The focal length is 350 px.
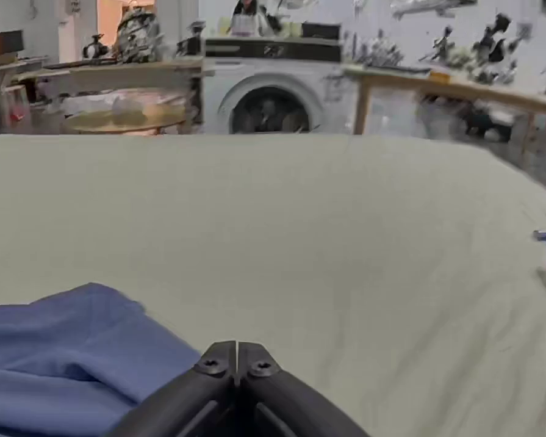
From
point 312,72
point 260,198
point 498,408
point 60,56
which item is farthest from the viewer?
point 60,56

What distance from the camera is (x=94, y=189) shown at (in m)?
0.581

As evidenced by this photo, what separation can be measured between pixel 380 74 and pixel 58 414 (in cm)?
150.8

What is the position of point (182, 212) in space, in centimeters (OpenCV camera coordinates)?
(-13.6, -0.8, 51.3)

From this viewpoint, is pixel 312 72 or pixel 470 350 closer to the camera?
pixel 470 350

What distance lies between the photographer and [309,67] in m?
1.295

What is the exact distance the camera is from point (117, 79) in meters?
1.403

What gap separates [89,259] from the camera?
398 mm

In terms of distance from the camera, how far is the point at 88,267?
382mm

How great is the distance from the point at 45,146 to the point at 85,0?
6.127m

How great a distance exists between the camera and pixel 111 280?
0.367m

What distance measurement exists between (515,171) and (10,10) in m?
6.466

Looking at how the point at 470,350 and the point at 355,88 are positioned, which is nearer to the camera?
the point at 470,350

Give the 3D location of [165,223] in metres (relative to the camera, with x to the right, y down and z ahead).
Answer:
(-0.156, 0.008, 0.484)

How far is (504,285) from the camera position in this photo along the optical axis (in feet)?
1.180

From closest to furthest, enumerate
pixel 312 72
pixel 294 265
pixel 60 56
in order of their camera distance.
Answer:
pixel 294 265
pixel 312 72
pixel 60 56

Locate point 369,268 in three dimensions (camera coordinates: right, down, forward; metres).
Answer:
(0.114, 0.060, 0.400)

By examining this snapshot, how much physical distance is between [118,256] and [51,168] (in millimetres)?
450

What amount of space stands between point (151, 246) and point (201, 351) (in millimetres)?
184

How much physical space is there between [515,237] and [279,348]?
15.75 inches

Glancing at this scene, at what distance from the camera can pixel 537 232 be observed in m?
0.459

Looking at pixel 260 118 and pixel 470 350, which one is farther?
pixel 260 118

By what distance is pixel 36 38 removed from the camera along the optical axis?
4.494 meters
